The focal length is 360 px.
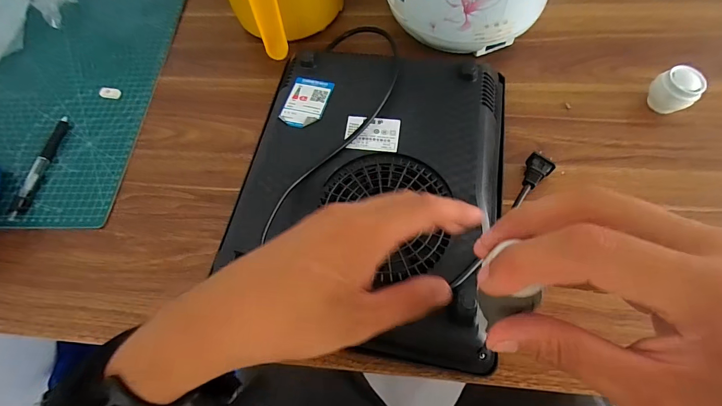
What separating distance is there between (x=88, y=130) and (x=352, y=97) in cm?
34.8

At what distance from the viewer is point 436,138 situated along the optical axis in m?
0.37

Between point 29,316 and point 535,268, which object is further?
point 29,316

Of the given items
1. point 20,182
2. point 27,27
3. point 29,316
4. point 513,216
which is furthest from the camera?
point 27,27

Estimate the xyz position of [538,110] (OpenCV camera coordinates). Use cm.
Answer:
(21.1, -11.0, 43.3)

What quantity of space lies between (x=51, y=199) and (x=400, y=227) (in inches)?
17.86

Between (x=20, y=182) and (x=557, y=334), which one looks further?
(x=20, y=182)

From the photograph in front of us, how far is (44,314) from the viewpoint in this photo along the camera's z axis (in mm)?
361

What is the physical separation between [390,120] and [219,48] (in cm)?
33.1

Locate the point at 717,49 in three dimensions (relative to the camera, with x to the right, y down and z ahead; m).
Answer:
(0.452, -0.194, 0.461)

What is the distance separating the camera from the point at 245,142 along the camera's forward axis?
1.452ft

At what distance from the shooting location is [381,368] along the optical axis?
0.32m

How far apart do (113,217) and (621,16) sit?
0.70 m

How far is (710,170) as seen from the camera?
0.39 metres

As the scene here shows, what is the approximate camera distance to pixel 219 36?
556mm

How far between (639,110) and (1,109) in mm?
818

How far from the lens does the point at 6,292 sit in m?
0.38

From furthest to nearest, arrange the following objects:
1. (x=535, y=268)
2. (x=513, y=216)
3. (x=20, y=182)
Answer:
(x=20, y=182) → (x=513, y=216) → (x=535, y=268)

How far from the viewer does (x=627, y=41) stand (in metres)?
0.47

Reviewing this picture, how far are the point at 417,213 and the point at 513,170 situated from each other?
0.26m

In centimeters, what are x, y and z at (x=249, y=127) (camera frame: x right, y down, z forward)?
(-13.9, -9.4, 45.0)

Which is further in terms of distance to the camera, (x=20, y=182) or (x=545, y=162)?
(x=20, y=182)

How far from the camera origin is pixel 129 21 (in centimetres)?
56.0
